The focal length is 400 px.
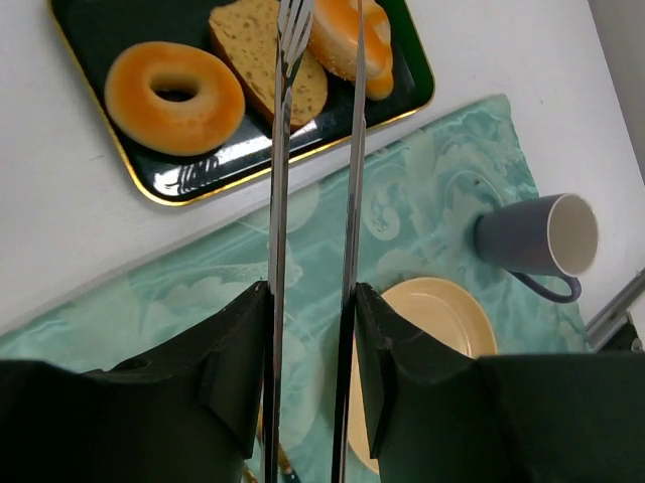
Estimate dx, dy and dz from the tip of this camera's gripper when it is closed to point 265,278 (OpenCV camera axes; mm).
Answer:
(-46, 11, 195)

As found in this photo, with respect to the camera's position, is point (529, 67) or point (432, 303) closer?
point (432, 303)

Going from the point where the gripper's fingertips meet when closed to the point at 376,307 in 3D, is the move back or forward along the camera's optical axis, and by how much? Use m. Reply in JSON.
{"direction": "back", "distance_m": 0.037}

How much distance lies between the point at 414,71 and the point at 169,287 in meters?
0.330

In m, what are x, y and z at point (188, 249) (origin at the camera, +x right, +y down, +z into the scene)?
(-0.109, 0.001, 0.314)

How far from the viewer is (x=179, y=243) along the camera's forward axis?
1.046 feet

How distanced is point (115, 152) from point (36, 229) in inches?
3.08

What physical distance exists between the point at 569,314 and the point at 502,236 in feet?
0.685

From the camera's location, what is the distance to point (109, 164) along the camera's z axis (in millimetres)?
298

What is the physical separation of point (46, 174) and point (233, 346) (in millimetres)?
269

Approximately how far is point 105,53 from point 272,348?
0.936 feet

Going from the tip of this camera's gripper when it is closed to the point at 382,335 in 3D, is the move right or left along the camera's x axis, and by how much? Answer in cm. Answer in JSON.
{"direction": "right", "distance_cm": 1.9}

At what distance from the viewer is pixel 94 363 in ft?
0.930

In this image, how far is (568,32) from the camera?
555 millimetres

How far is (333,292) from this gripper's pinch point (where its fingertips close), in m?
0.227

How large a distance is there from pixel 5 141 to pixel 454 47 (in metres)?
0.447

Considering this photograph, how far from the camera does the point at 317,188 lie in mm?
362

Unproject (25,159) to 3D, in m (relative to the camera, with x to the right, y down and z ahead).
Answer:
(-0.211, -0.062, 0.275)

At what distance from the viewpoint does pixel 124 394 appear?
0.151ft

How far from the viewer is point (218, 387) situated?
0.081m

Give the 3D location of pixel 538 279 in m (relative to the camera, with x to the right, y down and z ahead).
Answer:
(0.272, 0.041, 0.500)

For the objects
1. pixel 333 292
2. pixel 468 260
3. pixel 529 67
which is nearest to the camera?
pixel 333 292

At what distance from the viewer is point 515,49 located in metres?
0.504

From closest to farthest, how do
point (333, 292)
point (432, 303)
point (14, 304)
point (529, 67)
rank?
point (14, 304) < point (333, 292) < point (432, 303) < point (529, 67)

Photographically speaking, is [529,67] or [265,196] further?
[529,67]

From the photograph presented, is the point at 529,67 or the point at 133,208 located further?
the point at 529,67

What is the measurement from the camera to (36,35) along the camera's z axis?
0.920 feet
